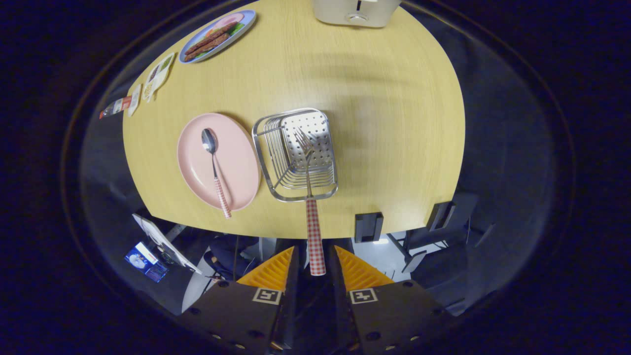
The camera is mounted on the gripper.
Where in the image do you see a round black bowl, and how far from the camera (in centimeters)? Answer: not found
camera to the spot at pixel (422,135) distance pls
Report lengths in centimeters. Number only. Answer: 21.7
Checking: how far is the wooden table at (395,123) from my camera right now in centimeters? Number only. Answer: 21.3
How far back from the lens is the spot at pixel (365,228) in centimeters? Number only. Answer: 29.1
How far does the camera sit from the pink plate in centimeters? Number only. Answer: 26.0
